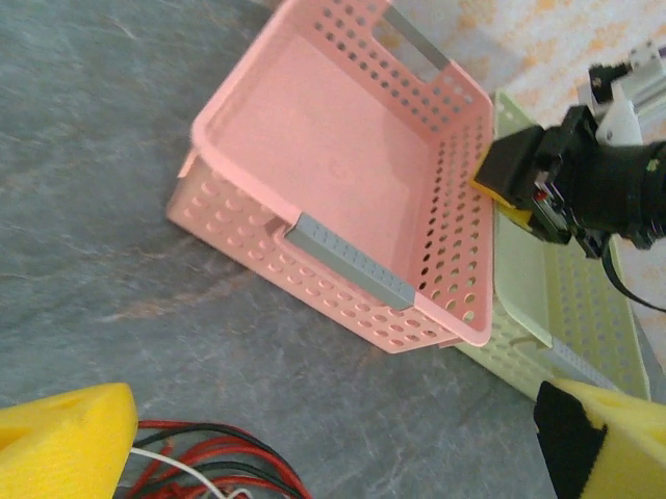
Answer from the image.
> Destination is the grey strip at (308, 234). Moving the pink basket at (329, 166) there: closer to the camera or farther from the camera?
A) farther B) closer
B)
> Would the grey strip turn out too wide for fingers spreading to 3 cm?
A) No B) Yes
A)
